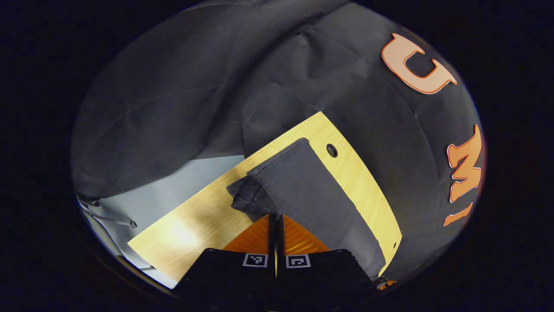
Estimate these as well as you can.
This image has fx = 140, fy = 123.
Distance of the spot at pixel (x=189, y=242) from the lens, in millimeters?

Approximately 166mm.

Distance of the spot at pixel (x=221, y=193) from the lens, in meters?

Estimated at 0.237m.

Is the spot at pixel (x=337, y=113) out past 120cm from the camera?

No.

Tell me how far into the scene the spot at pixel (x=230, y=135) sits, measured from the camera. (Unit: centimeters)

About 85.9cm from the camera.

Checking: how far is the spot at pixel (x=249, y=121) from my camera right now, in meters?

Estimated at 0.728m.

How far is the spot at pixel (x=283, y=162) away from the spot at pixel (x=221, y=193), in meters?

It comes to 0.162m.

